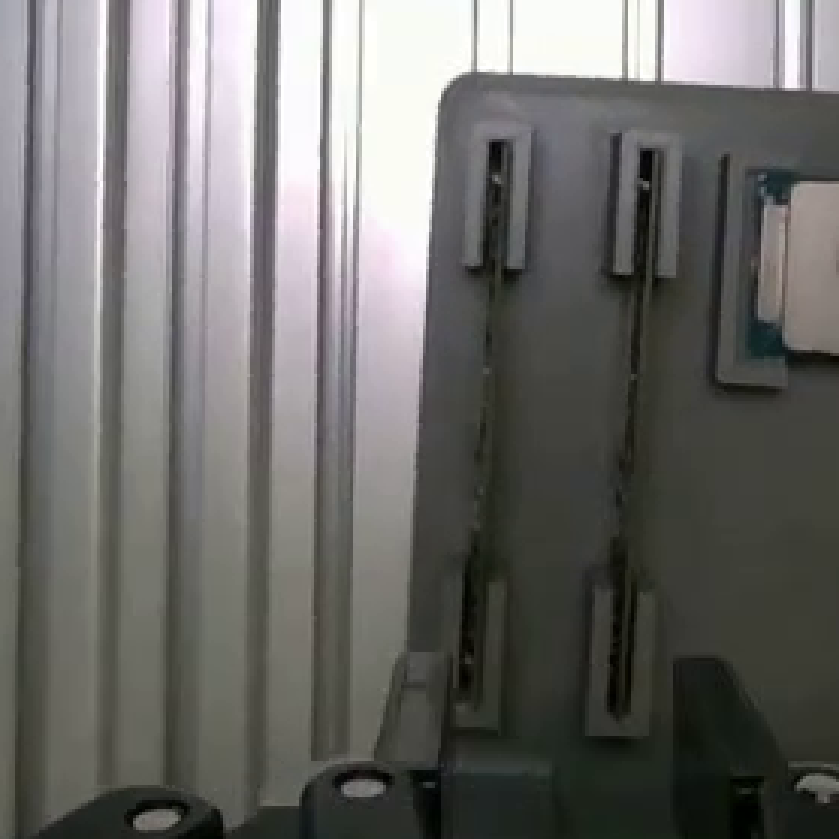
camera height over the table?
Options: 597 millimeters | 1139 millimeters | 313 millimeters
313 millimeters
